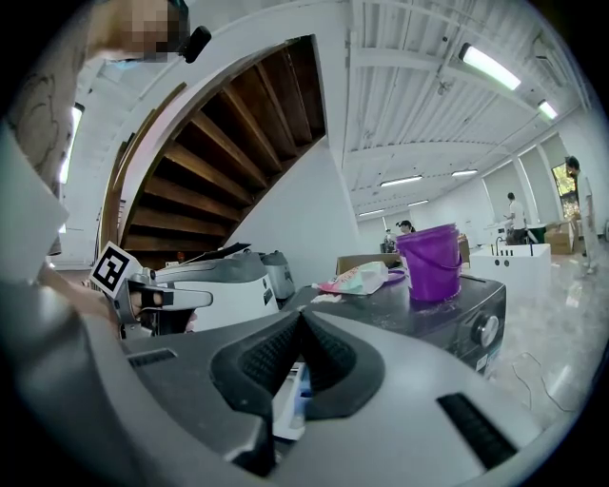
(1) Any idea how far the spot at (396, 205) is from the spot at (397, 299)? (Unit: m)
Solution: Roughly 4.33 m.
(2) Any idea how far the spot at (281, 222) is from the spot at (310, 290)? (Unit: m)
Solution: Roughly 1.16 m.
(3) Any idea how far the spot at (229, 288) is from the spot at (287, 284)? (Unit: m)
Solution: Roughly 0.91 m.
(4) Answer this for the image: the spot at (281, 222) closer to the camera than the spot at (396, 205)?
Solution: yep
(5) Tell me how far into the scene the spot at (229, 288) sits, measured from the camera. (Unit: m)
Solution: Roughly 0.45 m.
(6) Find the distance between the spot at (310, 290) and the camera. (Unit: m)
Solution: About 0.65 m from the camera.
(7) Of the spot at (219, 232) and the spot at (287, 284), which lies nearer to the camera?
Solution: That would be the spot at (287, 284).
(8) Taking 0.2 m as the threshold, is the spot at (397, 299) beyond it from the camera?
Solution: yep
